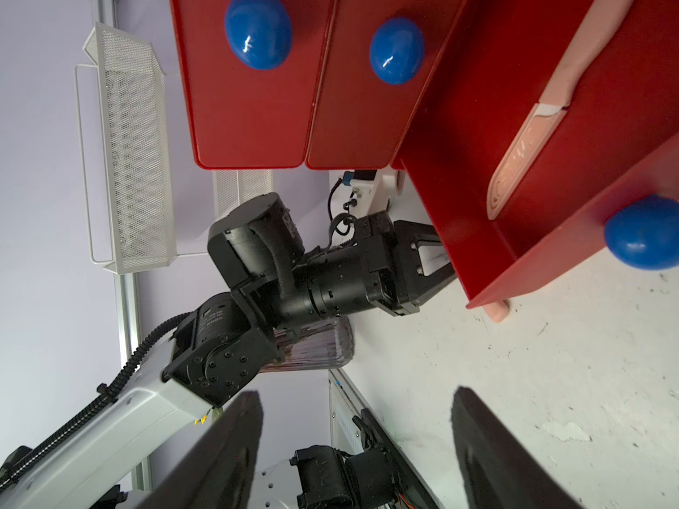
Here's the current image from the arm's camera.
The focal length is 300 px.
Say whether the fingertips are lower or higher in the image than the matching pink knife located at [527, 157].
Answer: lower
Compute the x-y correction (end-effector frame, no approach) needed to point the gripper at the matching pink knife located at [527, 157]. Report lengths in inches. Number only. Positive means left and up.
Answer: (-4.8, 1.5)
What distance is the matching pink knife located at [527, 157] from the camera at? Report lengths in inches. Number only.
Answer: 8.4
